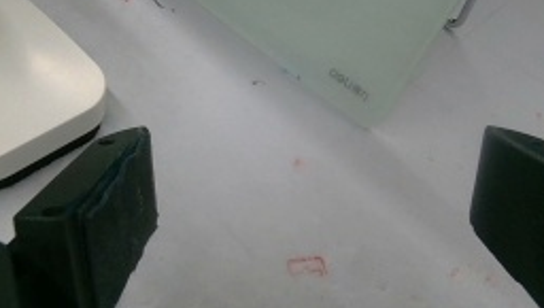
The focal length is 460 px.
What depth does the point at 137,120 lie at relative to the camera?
193 mm

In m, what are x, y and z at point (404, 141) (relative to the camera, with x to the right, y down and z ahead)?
(0.062, -0.006, 0.215)

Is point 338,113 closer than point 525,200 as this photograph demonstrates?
No

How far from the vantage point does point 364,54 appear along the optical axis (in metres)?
0.204

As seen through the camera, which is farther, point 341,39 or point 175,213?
point 341,39

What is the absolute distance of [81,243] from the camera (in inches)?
2.60

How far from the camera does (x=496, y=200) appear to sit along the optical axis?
0.094 m

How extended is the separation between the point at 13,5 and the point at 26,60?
0.110 ft

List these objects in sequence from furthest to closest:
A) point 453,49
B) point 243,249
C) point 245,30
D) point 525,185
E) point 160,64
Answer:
point 453,49
point 245,30
point 160,64
point 243,249
point 525,185

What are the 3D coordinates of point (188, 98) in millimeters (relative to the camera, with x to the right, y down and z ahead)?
(-37, -25, 206)

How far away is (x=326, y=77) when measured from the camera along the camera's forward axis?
0.714 feet

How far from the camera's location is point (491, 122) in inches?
9.32

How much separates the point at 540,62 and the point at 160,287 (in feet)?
0.860

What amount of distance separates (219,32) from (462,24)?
159 millimetres

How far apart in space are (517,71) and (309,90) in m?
0.137

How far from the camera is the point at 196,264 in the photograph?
6.21 inches

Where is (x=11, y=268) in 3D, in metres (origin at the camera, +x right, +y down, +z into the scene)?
(-0.035, 0.015, 0.063)

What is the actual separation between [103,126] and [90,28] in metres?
0.065

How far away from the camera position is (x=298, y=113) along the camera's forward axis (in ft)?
0.700

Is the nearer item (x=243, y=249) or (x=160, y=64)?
(x=243, y=249)

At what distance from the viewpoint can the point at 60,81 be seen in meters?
0.171

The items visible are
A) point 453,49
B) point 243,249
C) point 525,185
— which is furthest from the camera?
point 453,49

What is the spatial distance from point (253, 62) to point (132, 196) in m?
0.154
